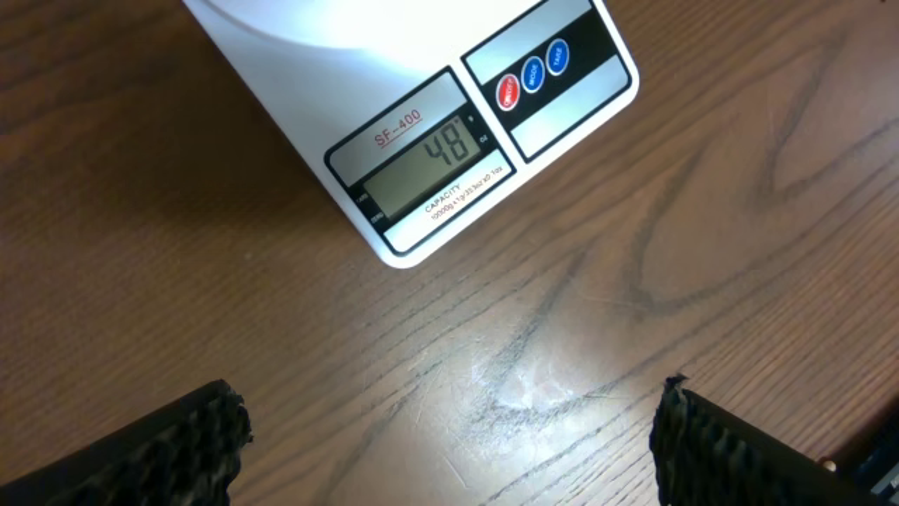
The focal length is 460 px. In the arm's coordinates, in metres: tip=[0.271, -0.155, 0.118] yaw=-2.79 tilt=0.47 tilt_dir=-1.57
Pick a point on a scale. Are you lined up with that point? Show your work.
Scale: pixel (429, 96)
Spot straight below the gripper: (405, 320)
Gap right in the picture: about 0.008 m
Gap up in the picture: about 0.100 m
Picture right, in the arm's axes = (cos(yaw), sin(yaw)) = (cos(-2.79), sin(-2.79)) = (-0.939, -0.344)
Picture up, in the arm's axes = (-sin(yaw), cos(yaw)) = (0.344, -0.939)
Move = gap right * picture right + gap up * picture up = 0.008 * (-0.939, -0.344) + 0.100 * (0.344, -0.939) = (0.027, -0.097) m
New position = tip + move = (0.271, -0.155) + (0.027, -0.097) = (0.298, -0.252) m
Distance to move = sqrt(0.027^2 + (-0.097)^2) = 0.101 m
Lined up (within 0.02 m)? 0.101 >= 0.02, so no
